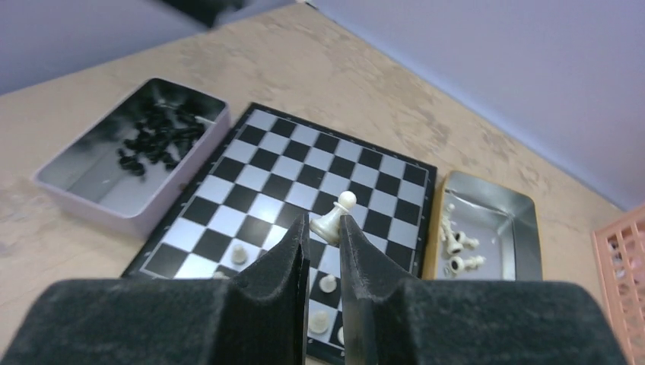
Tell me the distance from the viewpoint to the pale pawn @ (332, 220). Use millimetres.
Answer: 141 millimetres.
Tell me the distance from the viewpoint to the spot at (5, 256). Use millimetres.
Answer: 313 millimetres.
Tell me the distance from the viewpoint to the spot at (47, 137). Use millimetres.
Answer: 400 millimetres.
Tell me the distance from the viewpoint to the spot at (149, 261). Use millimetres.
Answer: 318 millimetres.
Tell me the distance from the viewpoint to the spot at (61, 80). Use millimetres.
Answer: 460 millimetres.
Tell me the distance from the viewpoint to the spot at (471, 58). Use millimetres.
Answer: 555 millimetres.
